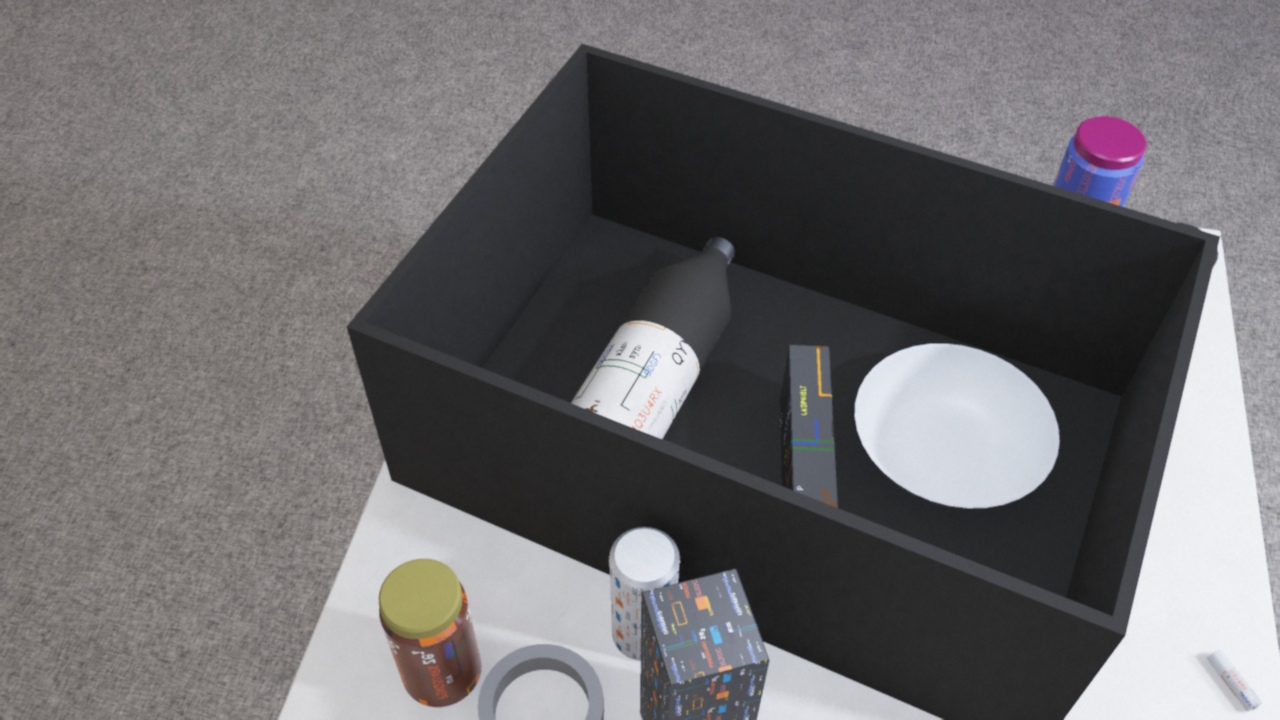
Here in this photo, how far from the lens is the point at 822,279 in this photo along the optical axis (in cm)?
122.1

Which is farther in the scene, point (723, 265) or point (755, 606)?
point (723, 265)

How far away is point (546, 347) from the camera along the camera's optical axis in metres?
1.19

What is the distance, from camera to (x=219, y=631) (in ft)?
5.62

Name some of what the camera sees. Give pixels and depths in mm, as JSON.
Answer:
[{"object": "bowl", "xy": [956, 426], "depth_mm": 1126}, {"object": "can", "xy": [634, 574], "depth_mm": 883}]

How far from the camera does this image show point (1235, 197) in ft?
7.53

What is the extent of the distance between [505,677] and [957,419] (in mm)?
491

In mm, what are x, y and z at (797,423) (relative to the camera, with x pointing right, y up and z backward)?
(137, -55, -1029)

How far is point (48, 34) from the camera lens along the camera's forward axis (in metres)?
2.60

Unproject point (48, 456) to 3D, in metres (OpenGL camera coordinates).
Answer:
(-0.952, -0.155, -1.902)

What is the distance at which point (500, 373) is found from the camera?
116.8 cm

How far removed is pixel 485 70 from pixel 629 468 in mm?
1812

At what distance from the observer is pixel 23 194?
2.28 metres

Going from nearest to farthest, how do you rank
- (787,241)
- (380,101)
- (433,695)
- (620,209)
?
(433,695)
(787,241)
(620,209)
(380,101)

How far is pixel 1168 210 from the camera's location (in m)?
2.27

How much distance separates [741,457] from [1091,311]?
0.35 metres

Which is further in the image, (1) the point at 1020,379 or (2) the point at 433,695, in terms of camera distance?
(1) the point at 1020,379

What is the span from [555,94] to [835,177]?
0.27 m
